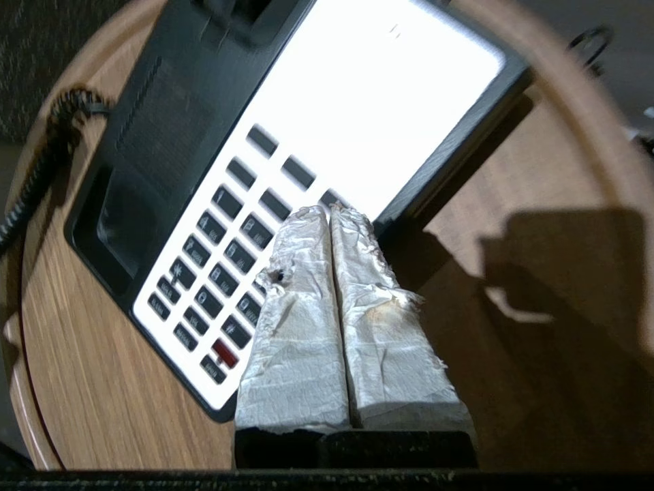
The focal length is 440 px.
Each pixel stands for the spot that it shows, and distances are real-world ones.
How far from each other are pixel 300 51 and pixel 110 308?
20.1 cm

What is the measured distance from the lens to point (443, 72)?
150mm

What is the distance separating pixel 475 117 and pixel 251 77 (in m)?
0.087

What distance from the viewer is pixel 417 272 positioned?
0.204 metres

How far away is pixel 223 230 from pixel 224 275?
20 mm

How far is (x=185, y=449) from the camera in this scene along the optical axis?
0.253m

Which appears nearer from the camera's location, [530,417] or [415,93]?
[415,93]

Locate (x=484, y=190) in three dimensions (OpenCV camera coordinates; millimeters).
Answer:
(66, -23, 192)

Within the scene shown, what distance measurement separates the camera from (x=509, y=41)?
143mm

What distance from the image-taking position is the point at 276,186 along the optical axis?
0.177 metres

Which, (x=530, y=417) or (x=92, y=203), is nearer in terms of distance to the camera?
(x=530, y=417)

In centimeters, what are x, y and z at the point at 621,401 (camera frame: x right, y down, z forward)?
(11.4, 6.1, 18.0)

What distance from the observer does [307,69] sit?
0.166 metres

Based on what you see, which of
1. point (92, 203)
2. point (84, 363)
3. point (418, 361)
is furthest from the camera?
point (84, 363)

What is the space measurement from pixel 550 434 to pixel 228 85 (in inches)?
7.77

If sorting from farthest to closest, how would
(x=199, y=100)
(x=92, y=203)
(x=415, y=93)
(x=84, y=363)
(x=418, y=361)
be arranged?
1. (x=84, y=363)
2. (x=92, y=203)
3. (x=199, y=100)
4. (x=415, y=93)
5. (x=418, y=361)

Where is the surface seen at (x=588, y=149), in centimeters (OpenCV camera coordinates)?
(10.1, -3.7, 17.8)

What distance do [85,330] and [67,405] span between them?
0.191 ft

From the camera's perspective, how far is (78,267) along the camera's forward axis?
10.95 inches

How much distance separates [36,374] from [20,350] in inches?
0.88

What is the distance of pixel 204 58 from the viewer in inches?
7.17

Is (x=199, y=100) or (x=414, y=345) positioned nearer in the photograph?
(x=414, y=345)

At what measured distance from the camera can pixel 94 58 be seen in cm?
26.3
